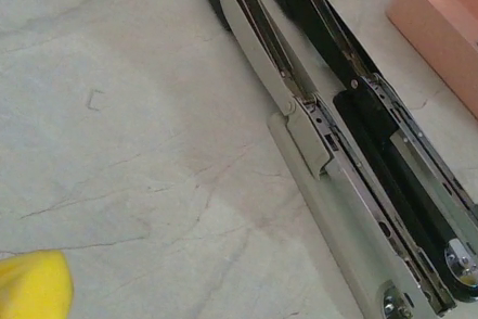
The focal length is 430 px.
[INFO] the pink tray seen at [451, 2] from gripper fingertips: 420 millimeters
